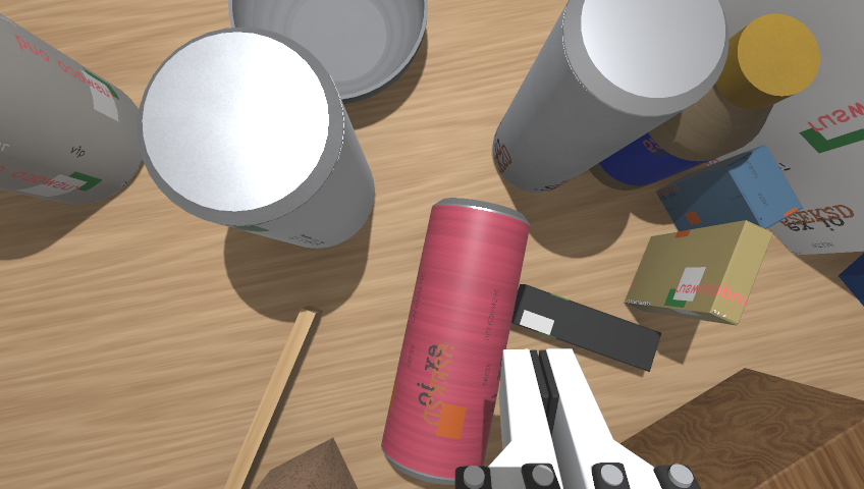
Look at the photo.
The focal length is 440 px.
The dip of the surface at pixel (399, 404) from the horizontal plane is 57°.
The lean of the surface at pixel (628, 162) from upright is 0°.
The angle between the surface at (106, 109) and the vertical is 0°.
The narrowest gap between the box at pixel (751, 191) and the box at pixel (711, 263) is 0.9 cm.
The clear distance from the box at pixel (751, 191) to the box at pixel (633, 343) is 5.8 cm.
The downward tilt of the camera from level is 85°.
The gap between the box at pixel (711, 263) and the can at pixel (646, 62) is 6.0 cm.
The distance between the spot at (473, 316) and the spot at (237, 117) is 12.8 cm.
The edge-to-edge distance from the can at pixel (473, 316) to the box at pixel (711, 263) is 7.0 cm.
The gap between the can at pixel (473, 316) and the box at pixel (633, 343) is 0.6 cm.
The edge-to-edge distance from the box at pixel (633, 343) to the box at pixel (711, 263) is 0.9 cm.
